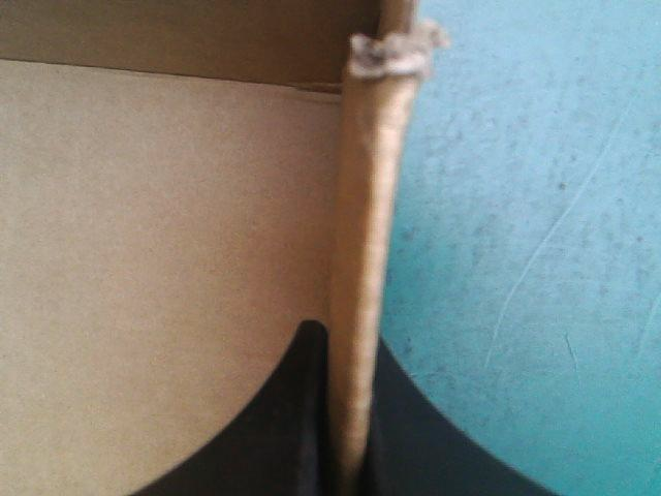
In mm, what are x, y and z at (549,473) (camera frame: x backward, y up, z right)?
(-180, -87, 77)

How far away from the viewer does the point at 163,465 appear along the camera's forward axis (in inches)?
7.05

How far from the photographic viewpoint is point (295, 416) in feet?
0.26

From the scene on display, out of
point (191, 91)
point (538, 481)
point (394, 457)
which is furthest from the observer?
point (538, 481)

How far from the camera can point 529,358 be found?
173 millimetres

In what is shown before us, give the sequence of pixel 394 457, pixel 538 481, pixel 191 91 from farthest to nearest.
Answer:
pixel 538 481 > pixel 191 91 > pixel 394 457

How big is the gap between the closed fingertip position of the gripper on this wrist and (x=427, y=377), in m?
0.07

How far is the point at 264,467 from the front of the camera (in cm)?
6.5

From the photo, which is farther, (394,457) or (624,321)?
(624,321)

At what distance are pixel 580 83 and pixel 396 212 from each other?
6.9cm

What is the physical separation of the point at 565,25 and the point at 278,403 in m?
0.14

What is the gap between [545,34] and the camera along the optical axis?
0.16 metres

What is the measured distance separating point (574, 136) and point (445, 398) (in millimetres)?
96

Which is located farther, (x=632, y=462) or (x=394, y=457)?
(x=632, y=462)

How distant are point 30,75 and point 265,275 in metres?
0.10

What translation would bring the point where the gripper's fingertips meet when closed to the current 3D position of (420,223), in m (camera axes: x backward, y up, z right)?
(-0.044, 0.032, 0.028)

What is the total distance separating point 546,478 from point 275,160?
14.5cm

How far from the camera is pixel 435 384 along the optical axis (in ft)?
0.58

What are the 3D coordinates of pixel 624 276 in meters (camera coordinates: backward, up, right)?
(-0.168, -0.017, 0.096)

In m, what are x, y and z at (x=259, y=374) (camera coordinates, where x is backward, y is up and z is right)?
(-0.173, -0.051, -0.024)

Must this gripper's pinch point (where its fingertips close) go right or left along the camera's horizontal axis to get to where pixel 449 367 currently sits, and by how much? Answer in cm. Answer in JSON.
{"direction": "right", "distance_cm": 4.0}

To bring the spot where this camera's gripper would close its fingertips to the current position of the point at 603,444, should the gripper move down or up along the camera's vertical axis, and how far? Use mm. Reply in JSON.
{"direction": "down", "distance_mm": 44}

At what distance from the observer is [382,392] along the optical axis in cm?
8.6

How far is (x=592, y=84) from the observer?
0.520ft

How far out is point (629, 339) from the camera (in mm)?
171
